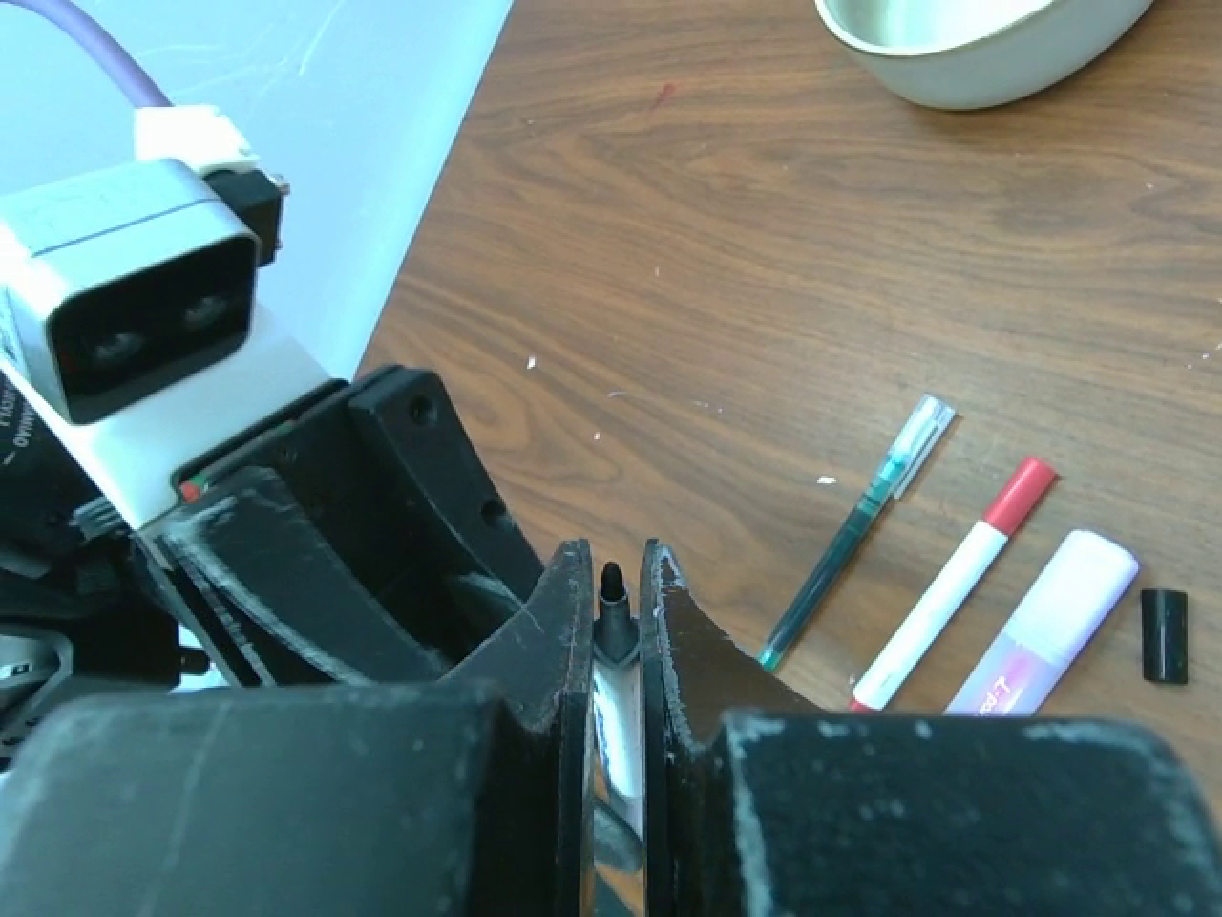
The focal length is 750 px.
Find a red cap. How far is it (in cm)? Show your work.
Position in the image: (1033, 478)
Endpoints: (995, 529), (1044, 463)
Span in pixels = √((1044 - 995)² + (529 - 463)²) = 82 px
Physical span ≈ 3.0 cm
Distance from the camera = focal length · physical span / span in pixels = 750 · 3.0 / 82 = 27.4 cm
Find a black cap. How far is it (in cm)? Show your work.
Position in the image: (1165, 606)
Endpoints: (1163, 589), (1163, 682)
Span in pixels = 682 - 589 = 93 px
Physical span ≈ 3.0 cm
Distance from the camera = focal length · physical span / span in pixels = 750 · 3.0 / 93 = 24.2 cm
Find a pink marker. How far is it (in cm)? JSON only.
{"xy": [1089, 574], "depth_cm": 25.3}
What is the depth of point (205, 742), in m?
0.033
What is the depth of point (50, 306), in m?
0.124
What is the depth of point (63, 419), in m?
0.149
